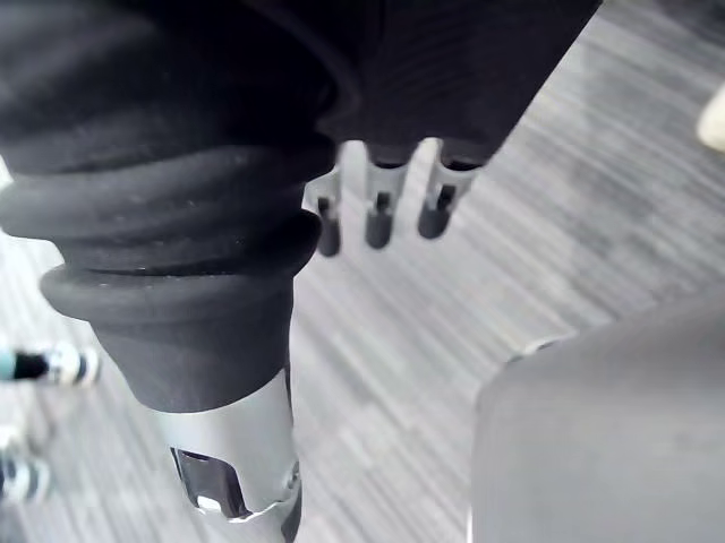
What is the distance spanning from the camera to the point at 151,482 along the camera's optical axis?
28.78 inches

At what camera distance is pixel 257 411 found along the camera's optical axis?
7.2 cm

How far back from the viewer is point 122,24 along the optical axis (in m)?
0.04

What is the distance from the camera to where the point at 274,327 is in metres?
0.07

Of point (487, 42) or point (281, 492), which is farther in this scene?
point (281, 492)

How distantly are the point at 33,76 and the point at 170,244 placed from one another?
0.03m

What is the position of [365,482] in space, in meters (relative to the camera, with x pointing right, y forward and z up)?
(0.020, 0.562, -0.326)

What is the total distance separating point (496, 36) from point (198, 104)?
0.06 meters

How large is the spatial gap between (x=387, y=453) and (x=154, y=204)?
590 mm

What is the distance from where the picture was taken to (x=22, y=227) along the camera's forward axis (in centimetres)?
5.0

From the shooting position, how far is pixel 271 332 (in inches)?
2.71

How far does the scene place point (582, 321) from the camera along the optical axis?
0.51 meters

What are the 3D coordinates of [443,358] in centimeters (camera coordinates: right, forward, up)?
(14.7, 55.6, -12.0)

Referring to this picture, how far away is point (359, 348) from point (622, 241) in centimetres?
44.9

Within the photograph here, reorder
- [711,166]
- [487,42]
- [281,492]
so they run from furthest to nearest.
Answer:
[711,166] → [281,492] → [487,42]

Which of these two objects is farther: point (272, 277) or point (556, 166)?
point (556, 166)

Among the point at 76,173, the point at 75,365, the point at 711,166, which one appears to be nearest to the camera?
the point at 76,173

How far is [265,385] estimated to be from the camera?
0.236 ft

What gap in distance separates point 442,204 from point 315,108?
11.3cm

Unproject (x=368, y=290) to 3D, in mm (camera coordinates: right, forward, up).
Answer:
(28, 630, -11)

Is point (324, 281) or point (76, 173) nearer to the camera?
point (76, 173)

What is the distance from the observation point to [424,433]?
54.2 cm

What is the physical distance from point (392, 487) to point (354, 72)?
604 mm
